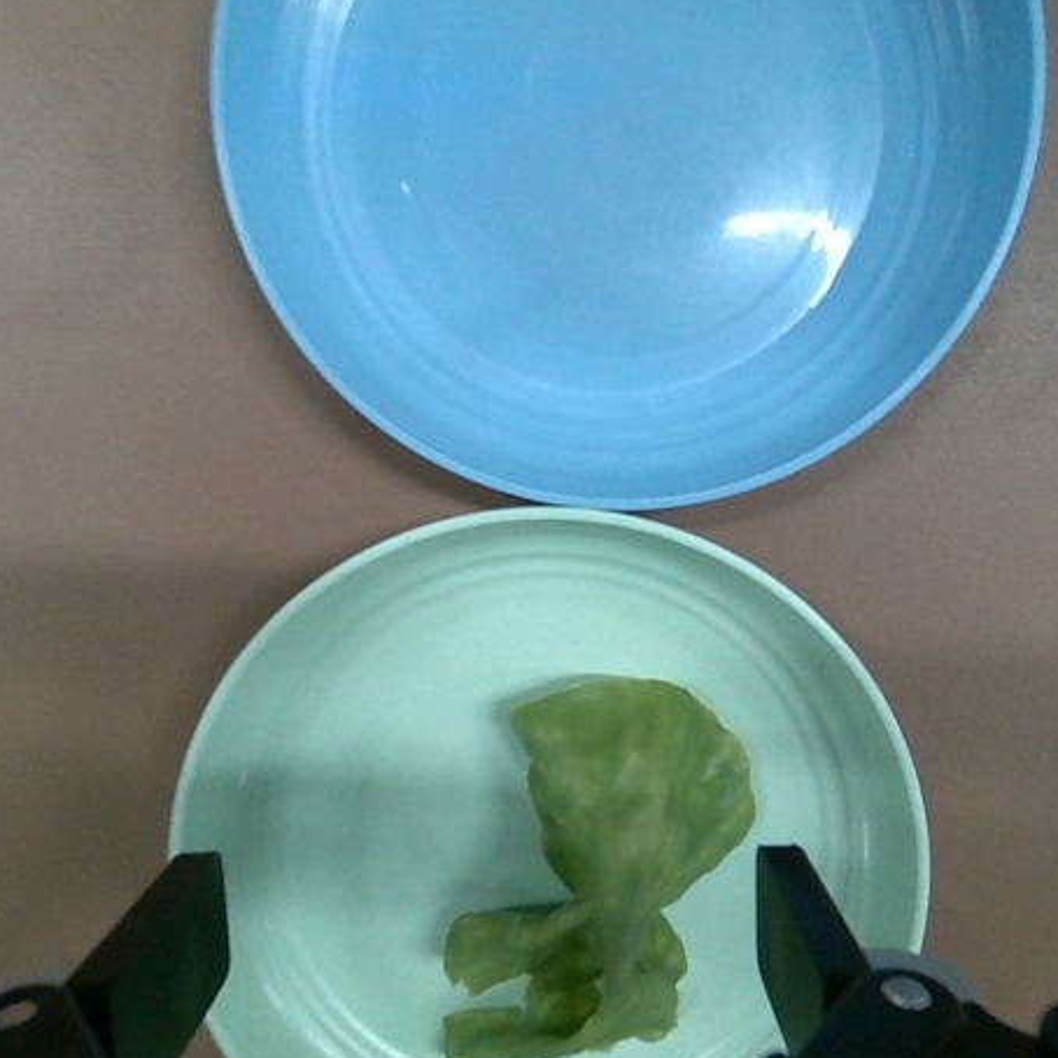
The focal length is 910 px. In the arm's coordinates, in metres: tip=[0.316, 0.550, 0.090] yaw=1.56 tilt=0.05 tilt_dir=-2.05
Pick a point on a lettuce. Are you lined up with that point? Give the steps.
Lettuce: pixel (637, 774)
Spot straight below the gripper: (519, 745)
Offset right in the image ≈ 0.029 m
Offset up in the image ≈ -0.004 m
Image right, in the arm's axes = (cos(yaw), sin(yaw)) = (cos(1.56), sin(1.56)) = (0.011, 1.000)
Image up, in the arm's axes = (-sin(yaw), cos(yaw)) = (-1.000, 0.011)
Move = offset right * image right + offset up * image up = 0.029 * (0.011, 1.000) + (-0.004) * (-1.000, 0.011) = (0.004, 0.029) m
Goal = tip + move = (0.316, 0.550) + (0.004, 0.029) = (0.320, 0.579) m
Distance to move = sqrt(0.004^2 + 0.029^2) = 0.029 m
Lined up (within 0.02 m)? 0.029 >= 0.02, so no
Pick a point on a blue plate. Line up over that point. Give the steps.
Blue plate: pixel (623, 236)
Spot straight below the gripper: (519, 745)
Offset right in the image ≈ 0.028 m
Offset up in the image ≈ 0.130 m
Image right, in the arm's axes = (cos(yaw), sin(yaw)) = (cos(1.56), sin(1.56)) = (0.011, 1.000)
Image up, in the arm's axes = (-sin(yaw), cos(yaw)) = (-1.000, 0.011)
Move = offset right * image right + offset up * image up = 0.028 * (0.011, 1.000) + 0.130 * (-1.000, 0.011) = (-0.130, 0.029) m
Goal = tip + move = (0.316, 0.550) + (-0.130, 0.029) = (0.186, 0.579) m
Distance to move = sqrt((-0.130)^2 + 0.029^2) = 0.133 m
Lined up before the move (within 0.02 m)? 0.133 >= 0.02, so no
